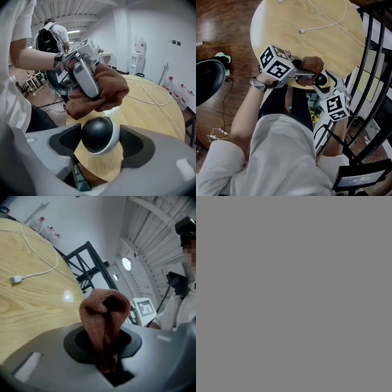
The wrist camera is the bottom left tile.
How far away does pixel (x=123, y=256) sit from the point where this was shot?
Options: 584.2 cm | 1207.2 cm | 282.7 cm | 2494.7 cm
282.7 cm
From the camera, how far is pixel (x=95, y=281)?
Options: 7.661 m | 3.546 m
3.546 m
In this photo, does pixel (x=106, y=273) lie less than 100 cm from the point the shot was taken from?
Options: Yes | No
Yes
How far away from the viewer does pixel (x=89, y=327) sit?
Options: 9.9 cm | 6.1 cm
6.1 cm
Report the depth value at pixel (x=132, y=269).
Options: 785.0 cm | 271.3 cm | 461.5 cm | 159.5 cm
271.3 cm
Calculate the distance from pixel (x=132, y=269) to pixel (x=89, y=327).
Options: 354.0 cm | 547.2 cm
354.0 cm
